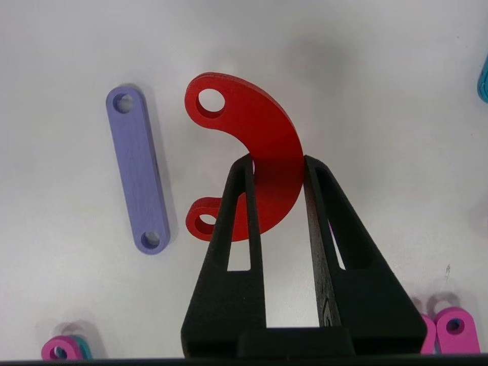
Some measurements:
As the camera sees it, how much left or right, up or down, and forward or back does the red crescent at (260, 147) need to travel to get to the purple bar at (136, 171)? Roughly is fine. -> Left 6 cm, down 1 cm and forward 5 cm.
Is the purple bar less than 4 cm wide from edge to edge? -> Yes.
